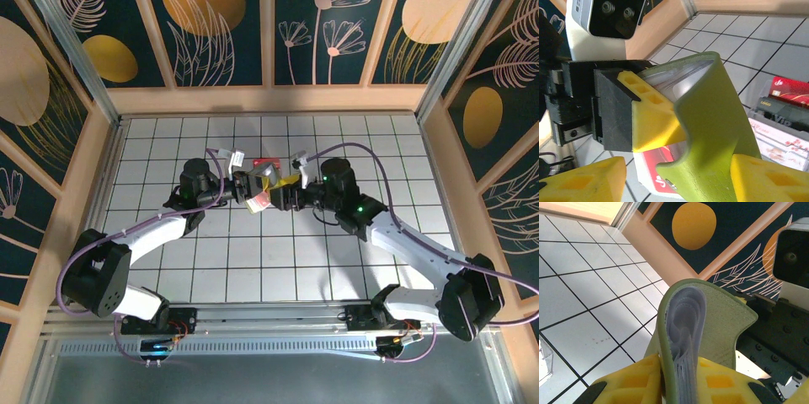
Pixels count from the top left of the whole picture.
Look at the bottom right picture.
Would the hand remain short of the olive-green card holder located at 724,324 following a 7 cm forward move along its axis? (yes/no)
no
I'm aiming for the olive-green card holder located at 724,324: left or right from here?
right
